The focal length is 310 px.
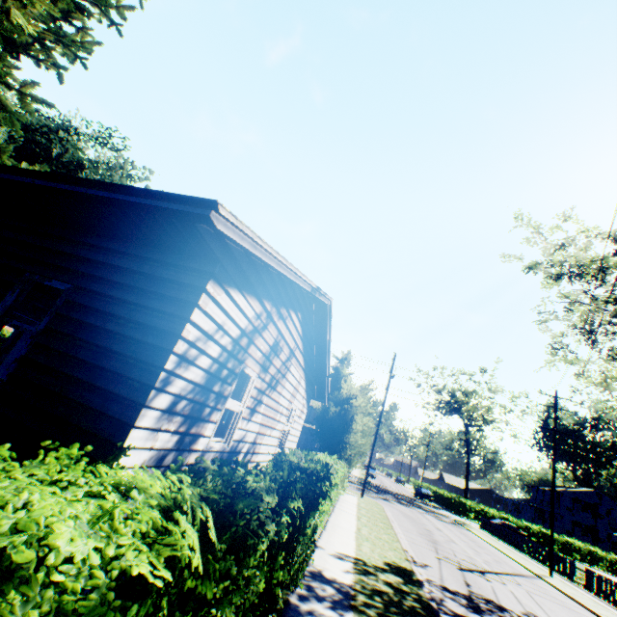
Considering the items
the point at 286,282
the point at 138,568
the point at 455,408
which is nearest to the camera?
the point at 138,568

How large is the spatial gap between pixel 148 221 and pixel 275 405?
6.12 metres

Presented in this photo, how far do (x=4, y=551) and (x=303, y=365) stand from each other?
9.55 metres

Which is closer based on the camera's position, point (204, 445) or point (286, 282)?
point (204, 445)

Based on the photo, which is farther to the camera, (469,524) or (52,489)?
(469,524)

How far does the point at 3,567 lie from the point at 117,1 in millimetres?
11268

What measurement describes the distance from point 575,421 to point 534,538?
4877cm

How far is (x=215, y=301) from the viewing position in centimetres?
457

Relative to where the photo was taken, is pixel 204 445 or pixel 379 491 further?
pixel 379 491

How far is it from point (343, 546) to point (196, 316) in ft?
31.8

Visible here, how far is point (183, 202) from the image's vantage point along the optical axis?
3.25 m

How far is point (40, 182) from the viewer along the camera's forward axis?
3.82m

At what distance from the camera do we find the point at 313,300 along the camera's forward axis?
9.88m

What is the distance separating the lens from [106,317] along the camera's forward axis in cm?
430

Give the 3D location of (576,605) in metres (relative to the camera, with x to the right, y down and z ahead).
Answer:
(12.35, 13.68, 14.19)

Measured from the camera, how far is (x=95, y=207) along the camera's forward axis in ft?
13.7

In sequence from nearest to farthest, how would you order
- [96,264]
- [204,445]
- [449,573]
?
[96,264], [204,445], [449,573]

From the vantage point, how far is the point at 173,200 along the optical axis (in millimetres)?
3277

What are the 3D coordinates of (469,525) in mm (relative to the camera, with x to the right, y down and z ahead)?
(17502, 23563, 33438)

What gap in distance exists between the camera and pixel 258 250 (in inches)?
171

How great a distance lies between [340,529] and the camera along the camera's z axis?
11.7 metres

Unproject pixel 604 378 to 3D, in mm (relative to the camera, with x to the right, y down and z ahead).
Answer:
(16531, 3898, 17203)

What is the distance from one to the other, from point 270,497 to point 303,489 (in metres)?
1.99
